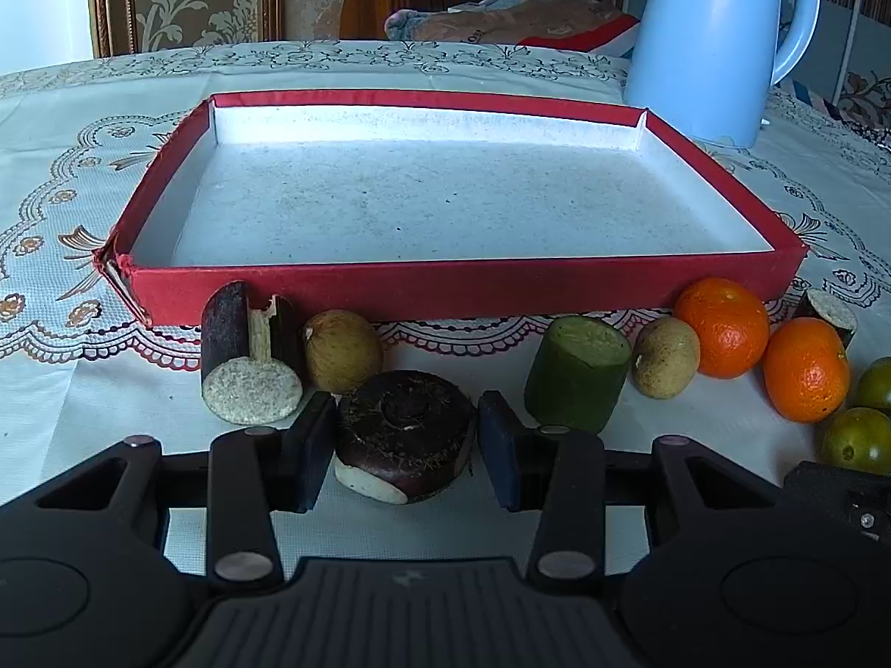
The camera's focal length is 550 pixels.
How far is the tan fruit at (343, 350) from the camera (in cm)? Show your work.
True size ≈ 2.5 cm
Edges: (305, 356), (381, 345)
Apparent size = √((381 − 305)² + (356 − 345)²) = 77 px
Depth = focal length × true size ÷ apparent size = 550 × 2.5 ÷ 77 = 17.9 cm
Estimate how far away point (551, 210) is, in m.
0.299
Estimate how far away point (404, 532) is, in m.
0.142
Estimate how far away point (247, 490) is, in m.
0.078
